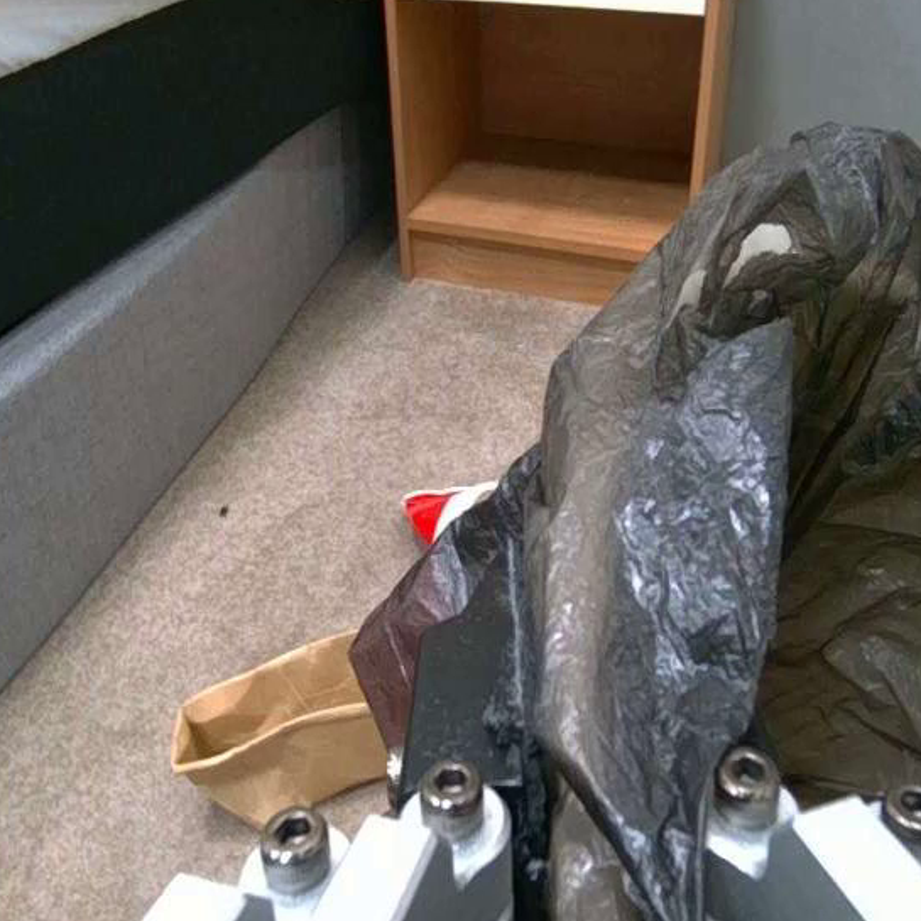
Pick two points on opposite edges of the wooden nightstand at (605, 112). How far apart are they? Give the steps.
Real span ≈ 41.5 cm
Opposite edges: (392, 112), (722, 112)
Apparent span = 722 - 392 = 330 px
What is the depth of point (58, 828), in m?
0.592
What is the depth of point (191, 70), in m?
0.746
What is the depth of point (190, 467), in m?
0.867
